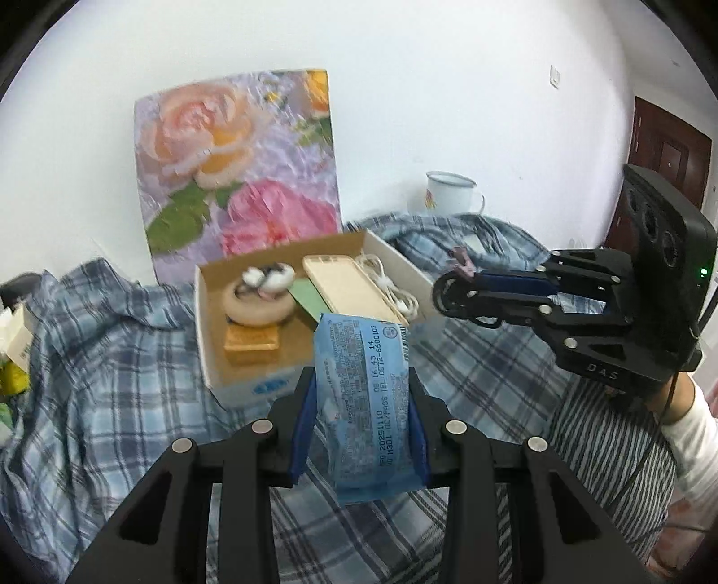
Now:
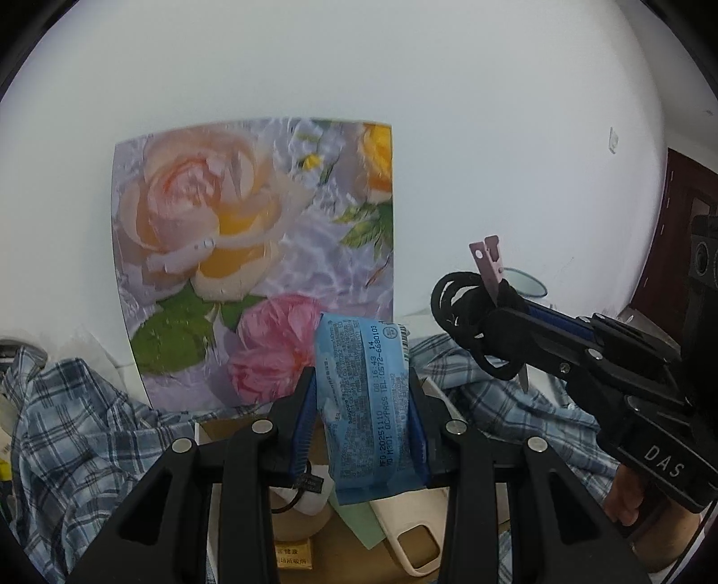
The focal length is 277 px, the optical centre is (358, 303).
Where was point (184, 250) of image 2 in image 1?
[189, 158]
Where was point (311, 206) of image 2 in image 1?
[274, 123]
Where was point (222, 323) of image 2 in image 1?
[216, 204]
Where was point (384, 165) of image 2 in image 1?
[323, 94]
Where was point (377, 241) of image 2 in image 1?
[321, 142]
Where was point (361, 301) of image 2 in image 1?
[313, 182]
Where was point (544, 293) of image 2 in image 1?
[473, 185]
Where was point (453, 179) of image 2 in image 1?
[384, 106]
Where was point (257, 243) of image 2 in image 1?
[239, 148]
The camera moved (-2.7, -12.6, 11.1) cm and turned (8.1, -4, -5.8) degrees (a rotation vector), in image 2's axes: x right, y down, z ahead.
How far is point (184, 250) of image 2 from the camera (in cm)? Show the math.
Same point in image 1: (189, 158)
Lens distortion: too large to triangulate
Estimated depth ≈ 21.8 cm
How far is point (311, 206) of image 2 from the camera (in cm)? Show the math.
Same point in image 1: (274, 123)
Lens distortion: too large to triangulate
Estimated depth ≈ 25.2 cm
